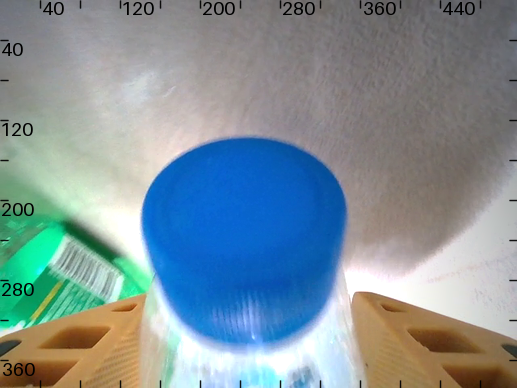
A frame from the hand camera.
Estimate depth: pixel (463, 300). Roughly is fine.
Roughly 4 inches.
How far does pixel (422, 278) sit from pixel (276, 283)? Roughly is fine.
Approximately 2 inches.
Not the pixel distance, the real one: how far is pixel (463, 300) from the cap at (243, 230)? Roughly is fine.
Approximately 3 inches.
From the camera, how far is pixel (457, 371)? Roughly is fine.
The camera is 2 inches from pixel (457, 371).
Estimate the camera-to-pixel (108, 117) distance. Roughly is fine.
It's roughly 3 inches from the lens.
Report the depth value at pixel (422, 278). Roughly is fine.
About 4 inches.
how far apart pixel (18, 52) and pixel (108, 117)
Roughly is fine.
~1 inch
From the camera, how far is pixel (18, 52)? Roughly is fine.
The camera is 3 inches from pixel (18, 52).
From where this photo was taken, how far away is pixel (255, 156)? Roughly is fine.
Maybe 3 inches.
